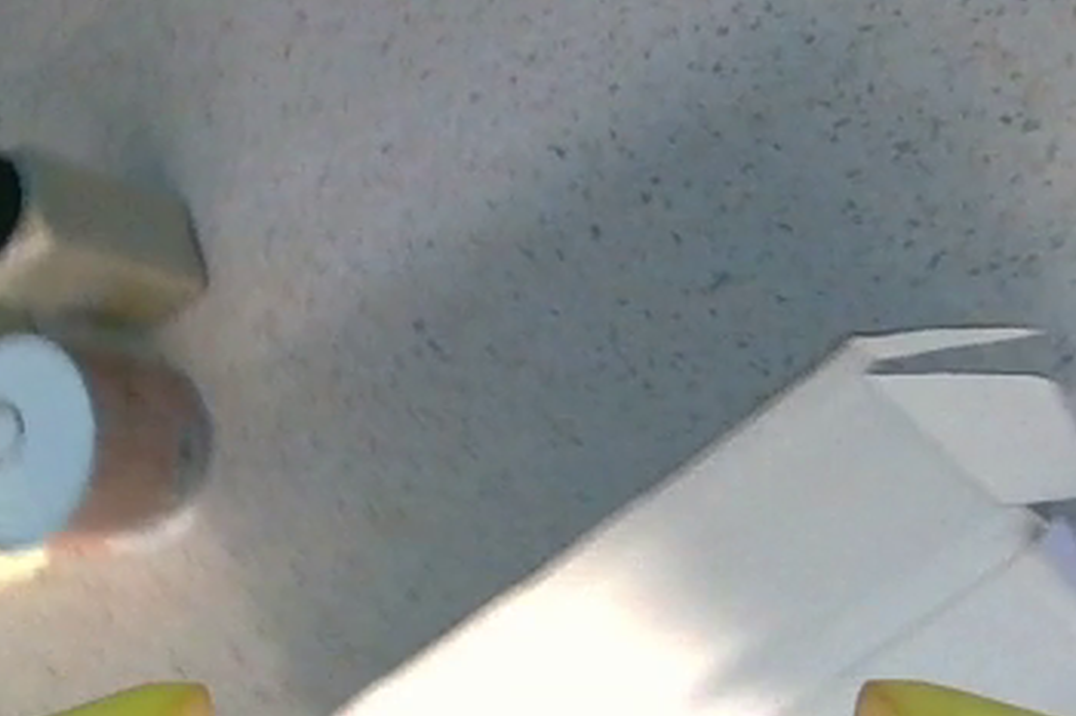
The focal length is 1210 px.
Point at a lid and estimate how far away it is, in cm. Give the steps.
Pixel: (13, 422)
Endpoints: (16, 336), (16, 548)
Size in pixels = 548 - 336 = 212 px
Real size ≈ 7.3 cm
Depth = focal length × real size / size in pixels = 1210 × 7.3 / 212 = 41.7 cm
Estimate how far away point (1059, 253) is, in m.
0.340
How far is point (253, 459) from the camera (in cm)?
44.7
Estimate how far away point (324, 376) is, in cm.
44.0
